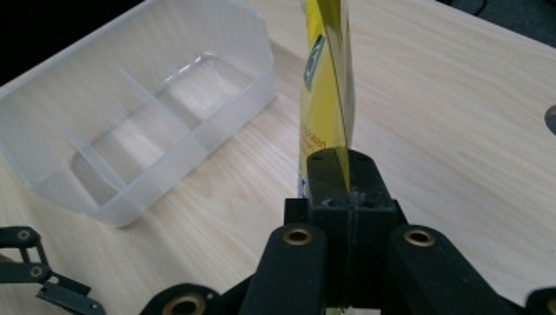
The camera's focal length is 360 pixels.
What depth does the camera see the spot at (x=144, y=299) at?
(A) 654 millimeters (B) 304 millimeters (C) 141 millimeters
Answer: (B) 304 millimeters
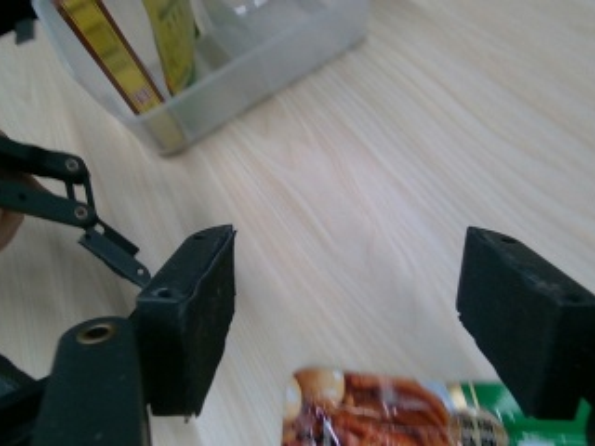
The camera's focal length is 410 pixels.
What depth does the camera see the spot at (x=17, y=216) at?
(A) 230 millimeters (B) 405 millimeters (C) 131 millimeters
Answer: (A) 230 millimeters
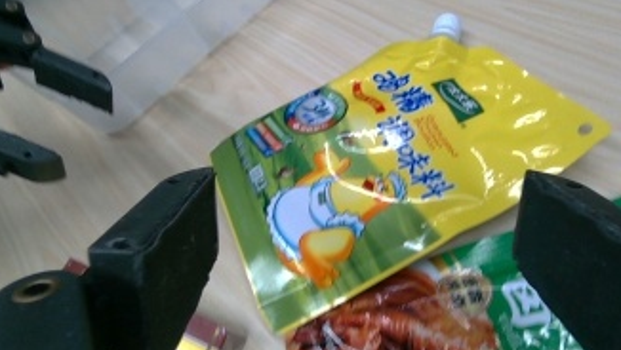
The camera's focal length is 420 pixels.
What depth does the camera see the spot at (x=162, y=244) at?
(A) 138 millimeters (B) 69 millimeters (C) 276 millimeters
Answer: (B) 69 millimeters
